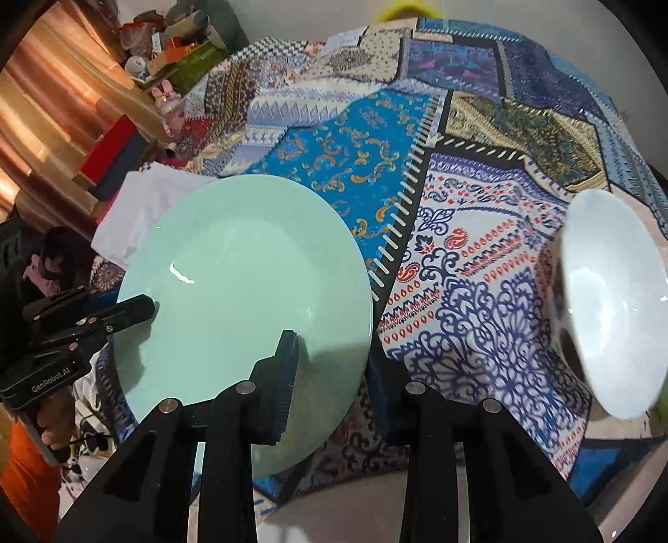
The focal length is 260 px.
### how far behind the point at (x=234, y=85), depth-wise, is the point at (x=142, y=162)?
My estimate is 12.4 cm.

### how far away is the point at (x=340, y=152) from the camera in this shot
About 22.1 cm from the camera.

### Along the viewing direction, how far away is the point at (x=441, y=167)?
18.2 cm.

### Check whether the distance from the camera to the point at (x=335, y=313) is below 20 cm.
yep

